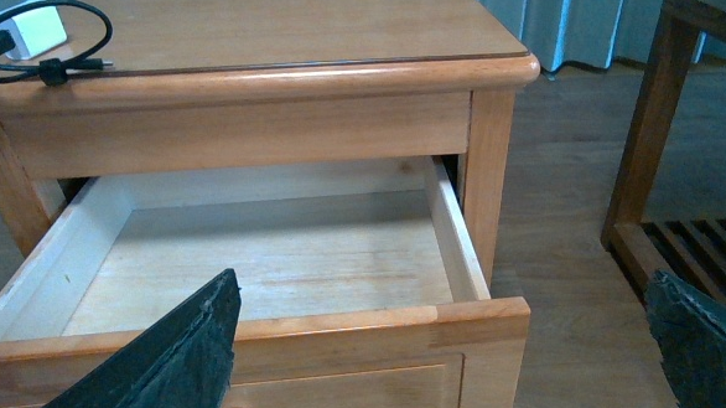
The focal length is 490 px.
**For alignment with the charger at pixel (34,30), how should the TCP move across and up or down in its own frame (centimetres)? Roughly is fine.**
left: 30 centimetres, down: 3 centimetres

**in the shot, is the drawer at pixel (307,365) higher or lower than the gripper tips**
lower

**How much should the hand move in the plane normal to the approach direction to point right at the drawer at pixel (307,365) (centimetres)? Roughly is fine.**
left: 6 centimetres, down: 18 centimetres

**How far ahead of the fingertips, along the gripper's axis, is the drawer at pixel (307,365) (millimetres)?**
120 millimetres

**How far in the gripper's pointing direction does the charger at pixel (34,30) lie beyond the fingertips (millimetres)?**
315 millimetres

